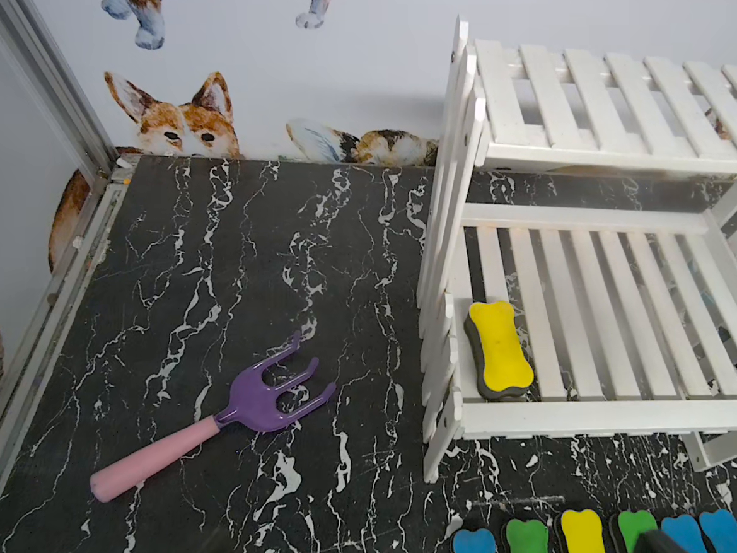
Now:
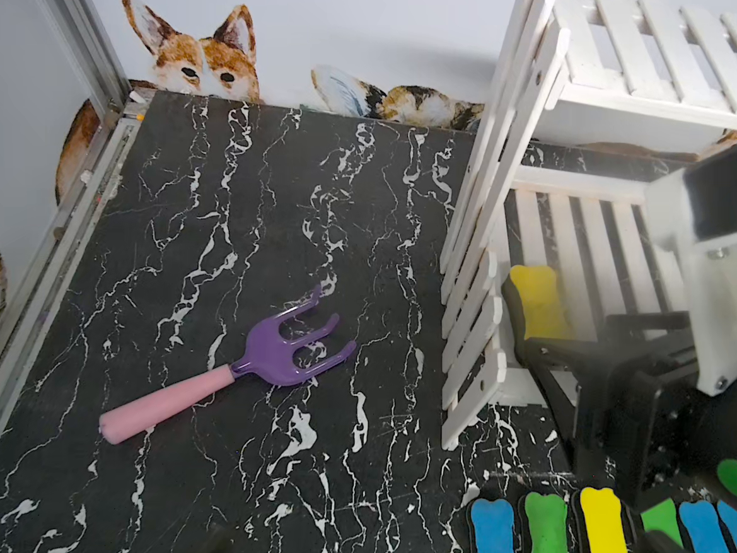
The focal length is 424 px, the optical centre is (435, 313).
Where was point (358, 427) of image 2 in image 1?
[341, 467]
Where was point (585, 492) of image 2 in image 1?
[566, 515]
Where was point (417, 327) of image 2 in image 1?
[396, 363]
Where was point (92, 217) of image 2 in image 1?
[83, 281]
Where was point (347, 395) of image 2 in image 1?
[329, 436]
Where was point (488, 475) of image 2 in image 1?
[471, 504]
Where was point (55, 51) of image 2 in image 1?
[44, 130]
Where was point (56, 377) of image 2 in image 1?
[50, 440]
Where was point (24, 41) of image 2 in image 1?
[13, 125]
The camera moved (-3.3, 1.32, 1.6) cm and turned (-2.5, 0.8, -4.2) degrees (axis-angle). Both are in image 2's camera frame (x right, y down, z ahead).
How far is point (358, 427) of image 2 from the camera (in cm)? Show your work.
In image 1: (341, 467)
Lens distortion: small, but non-square pixels can throw off triangulation
Depth ≈ 38.9 cm
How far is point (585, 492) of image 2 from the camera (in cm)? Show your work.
In image 1: (566, 515)
Lens distortion: small, but non-square pixels can throw off triangulation
Depth ≈ 38.0 cm
